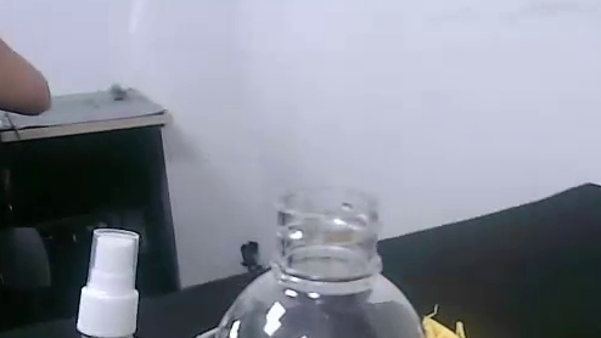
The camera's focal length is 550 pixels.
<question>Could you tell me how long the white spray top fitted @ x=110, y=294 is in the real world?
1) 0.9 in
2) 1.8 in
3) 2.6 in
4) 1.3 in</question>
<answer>2</answer>
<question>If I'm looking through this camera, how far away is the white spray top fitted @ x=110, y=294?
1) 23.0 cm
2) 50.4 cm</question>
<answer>1</answer>
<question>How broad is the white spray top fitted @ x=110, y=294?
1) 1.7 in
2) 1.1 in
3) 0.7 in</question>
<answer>3</answer>
